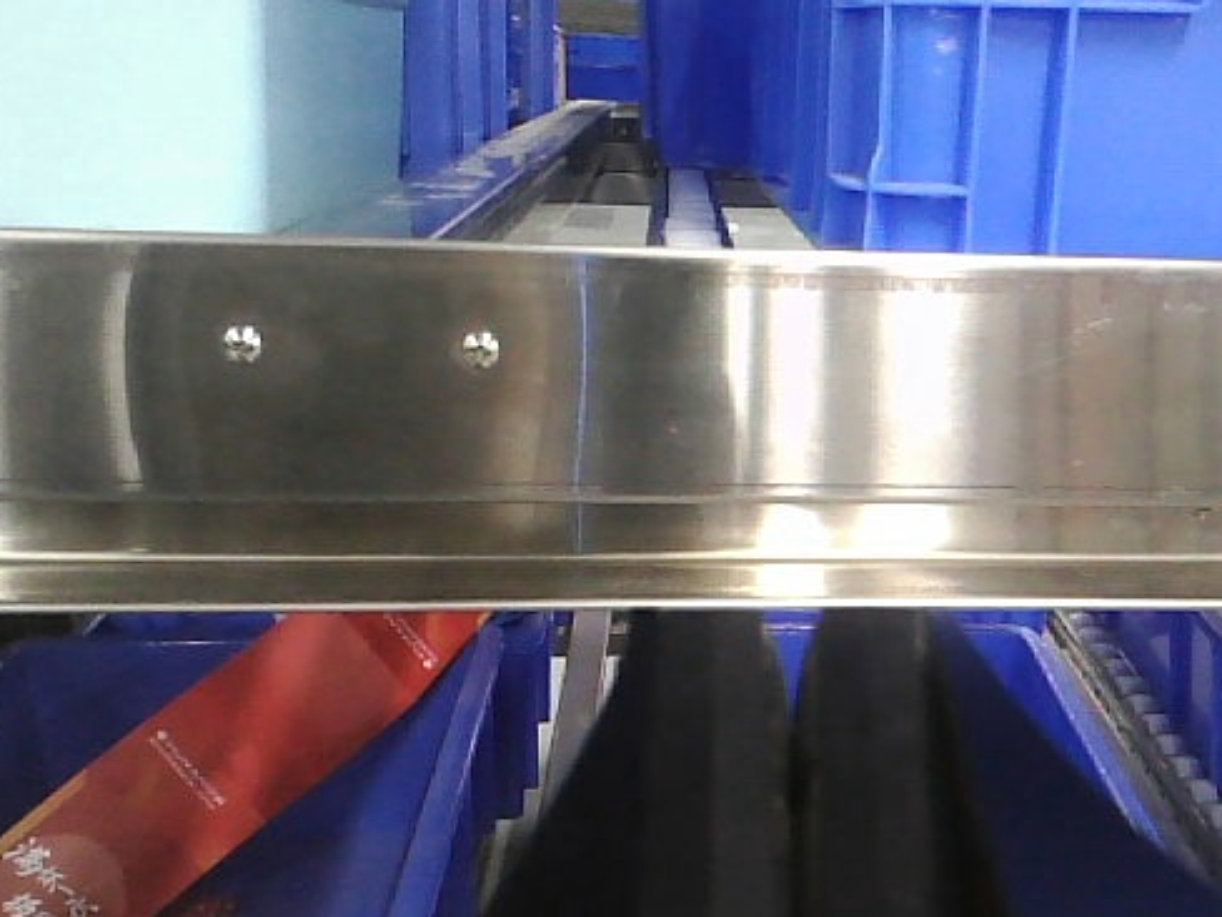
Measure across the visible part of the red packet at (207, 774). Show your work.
Physical size ≈ 10.3 cm
Endpoints: (157, 715), (255, 830)
Apparent size = sqrt((255 - 157)^2 + (830 - 715)^2) = 151 px
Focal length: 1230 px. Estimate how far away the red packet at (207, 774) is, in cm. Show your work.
Distance = focal length * physical size / apparent size = 1230 * 10.3 / 151 = 83.9 cm
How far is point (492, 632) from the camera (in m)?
0.877
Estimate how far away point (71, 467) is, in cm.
30.9
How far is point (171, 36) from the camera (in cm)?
37.9
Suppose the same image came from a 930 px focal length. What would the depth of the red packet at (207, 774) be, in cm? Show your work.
Distance = focal length * physical size / apparent size = 930 * 10.3 / 151 = 63.4 cm
